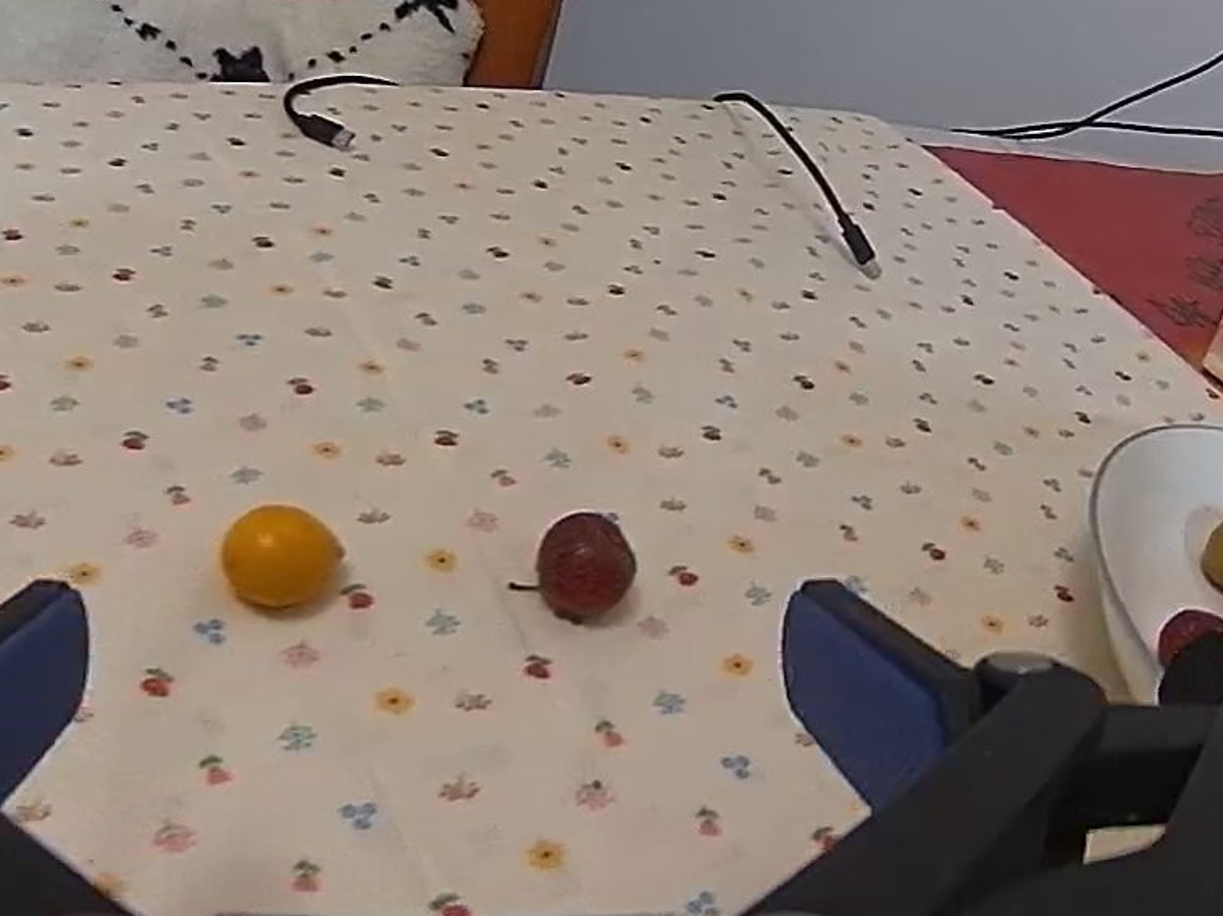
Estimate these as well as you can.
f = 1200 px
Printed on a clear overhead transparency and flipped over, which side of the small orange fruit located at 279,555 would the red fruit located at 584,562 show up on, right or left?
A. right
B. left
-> B. left
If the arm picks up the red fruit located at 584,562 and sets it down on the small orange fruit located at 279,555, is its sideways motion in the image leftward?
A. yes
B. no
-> A. yes
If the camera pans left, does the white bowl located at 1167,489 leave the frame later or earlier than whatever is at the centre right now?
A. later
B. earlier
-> B. earlier
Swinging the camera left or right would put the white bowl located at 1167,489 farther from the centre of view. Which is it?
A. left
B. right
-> A. left
